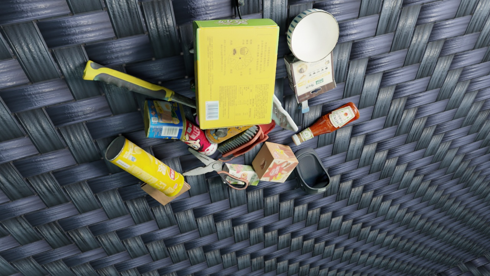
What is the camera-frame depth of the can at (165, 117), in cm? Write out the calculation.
Edge pixels: (144, 119), (185, 119)
Real size across the view ≈ 9.7 cm
Apparent size = 185 - 144 = 41 px
Focal length ≈ 350 px
Depth = focal length · real size / apparent size = 350 · 9.7 / 41 = 82.8 cm
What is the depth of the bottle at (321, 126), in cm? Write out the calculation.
Edge pixels: (293, 141), (357, 108)
Real size across the view ≈ 21.5 cm
Apparent size = √((357 - 293)² + (141 - 108)²) = 72 px
Depth = focal length · real size / apparent size = 350 · 21.5 / 72 = 104.5 cm
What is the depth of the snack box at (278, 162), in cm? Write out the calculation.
Edge pixels: (252, 162), (298, 162)
Real size across the view ≈ 14.2 cm
Apparent size = 298 - 252 = 46 px
Depth = focal length · real size / apparent size = 350 · 14.2 / 46 = 108.0 cm
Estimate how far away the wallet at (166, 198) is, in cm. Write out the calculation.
Edge pixels: (141, 188), (190, 186)
Real size across the view ≈ 14.5 cm
Apparent size = √((190 - 141)² + (188 - 186)²) = 49 px
Depth = focal length · real size / apparent size = 350 · 14.5 / 49 = 103.6 cm
